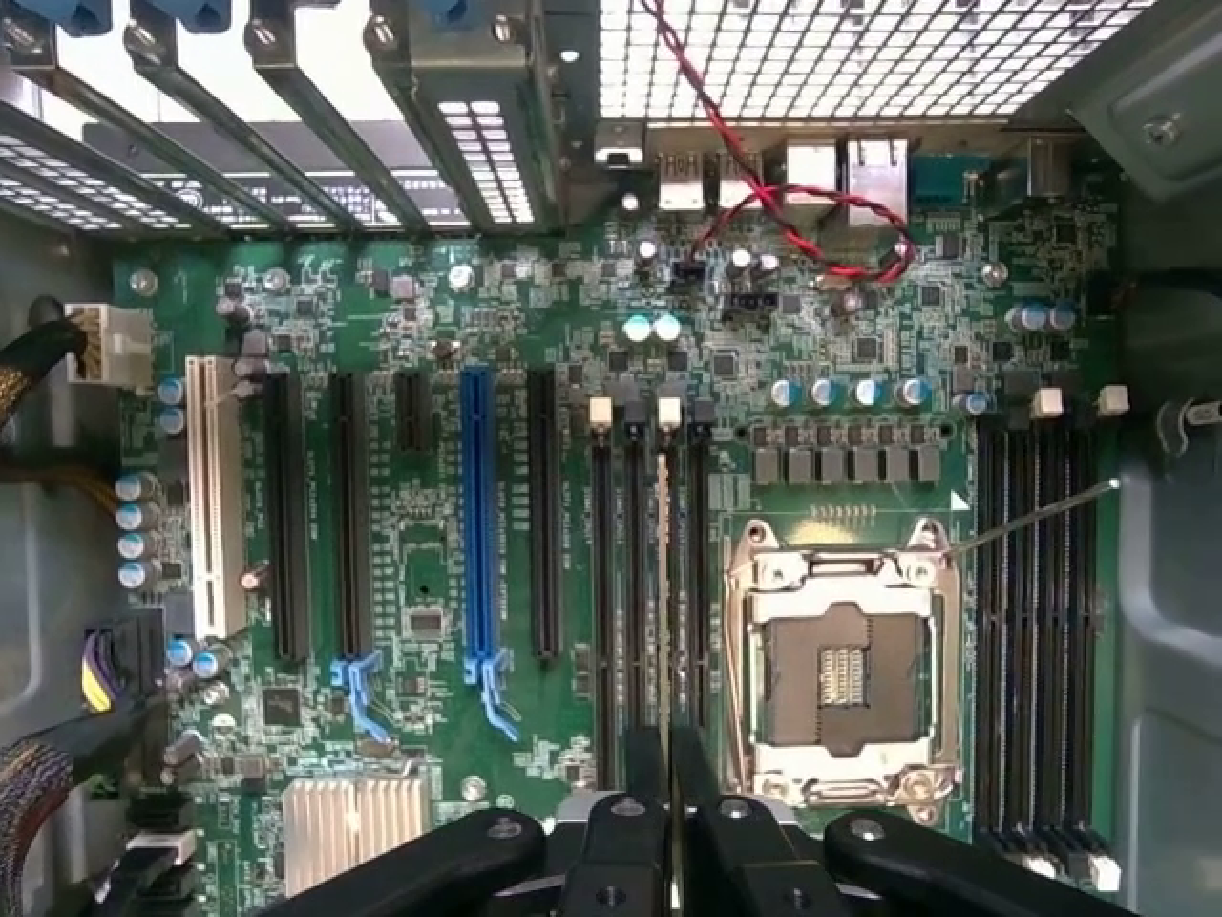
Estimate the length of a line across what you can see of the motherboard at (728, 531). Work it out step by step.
Actual span ≈ 31.9 cm
Endpoints: (120, 550), (1114, 520)
Span in the image = √((1114 − 120)² + (550 − 520)²) = 994 px
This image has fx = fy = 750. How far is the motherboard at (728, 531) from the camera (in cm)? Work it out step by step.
Distance = focal length × actual span ÷ span in the image = 750 × 31.9 ÷ 994 = 24.1 cm
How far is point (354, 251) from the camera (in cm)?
23.9
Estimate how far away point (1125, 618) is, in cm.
24.3
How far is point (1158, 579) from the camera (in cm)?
23.4
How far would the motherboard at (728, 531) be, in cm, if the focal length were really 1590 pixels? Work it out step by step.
Distance = focal length × actual span ÷ span in the image = 1590 × 31.9 ÷ 994 = 51.0 cm
